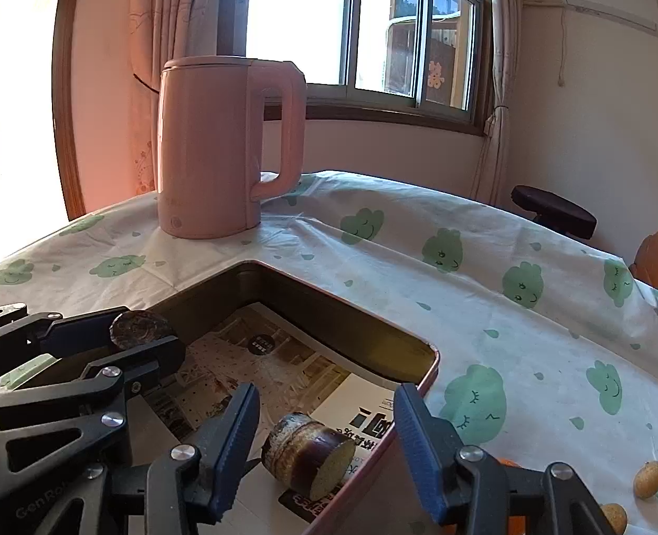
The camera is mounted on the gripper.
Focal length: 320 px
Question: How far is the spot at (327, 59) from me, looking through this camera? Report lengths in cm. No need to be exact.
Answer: approximately 121 cm

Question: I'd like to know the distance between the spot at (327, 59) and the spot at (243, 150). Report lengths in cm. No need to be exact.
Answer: approximately 118 cm

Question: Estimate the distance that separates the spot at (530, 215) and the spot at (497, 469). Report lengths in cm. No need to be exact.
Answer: approximately 226 cm

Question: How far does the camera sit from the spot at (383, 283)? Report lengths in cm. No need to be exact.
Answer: approximately 28 cm

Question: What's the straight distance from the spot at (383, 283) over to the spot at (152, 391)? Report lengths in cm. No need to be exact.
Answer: approximately 20 cm

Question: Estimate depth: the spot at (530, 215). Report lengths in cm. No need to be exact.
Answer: approximately 185 cm

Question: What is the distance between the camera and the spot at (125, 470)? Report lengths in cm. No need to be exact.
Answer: approximately 6 cm

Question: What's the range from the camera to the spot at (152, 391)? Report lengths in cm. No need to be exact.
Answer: approximately 16 cm

